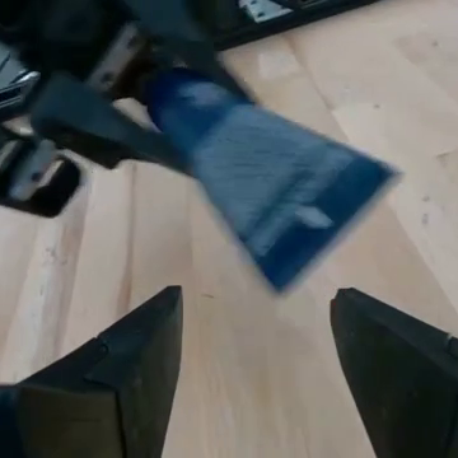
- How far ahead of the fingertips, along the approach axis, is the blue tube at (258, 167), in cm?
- About 3.0cm
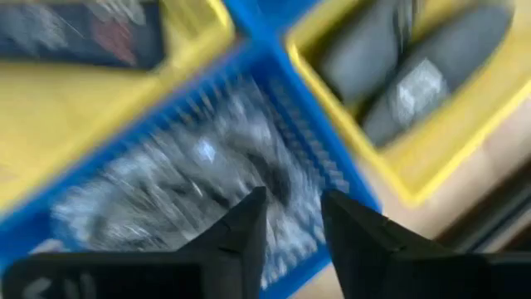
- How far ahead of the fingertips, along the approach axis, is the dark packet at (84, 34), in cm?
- About 6.6cm
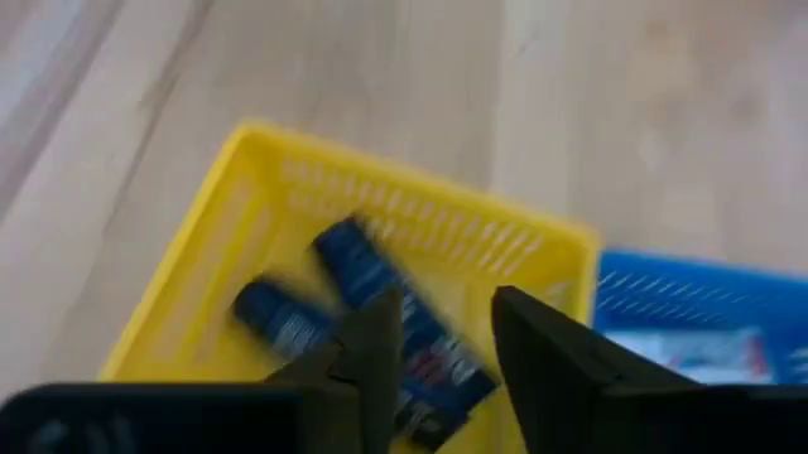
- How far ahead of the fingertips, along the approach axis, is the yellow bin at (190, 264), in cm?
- About 4.2cm
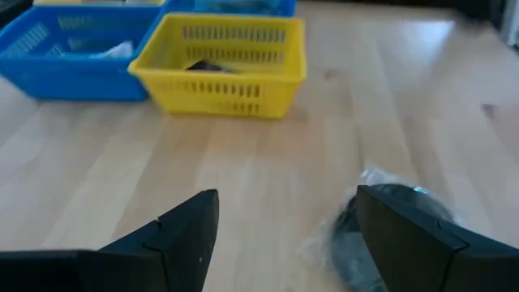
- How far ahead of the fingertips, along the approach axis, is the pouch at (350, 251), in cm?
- About 4.9cm
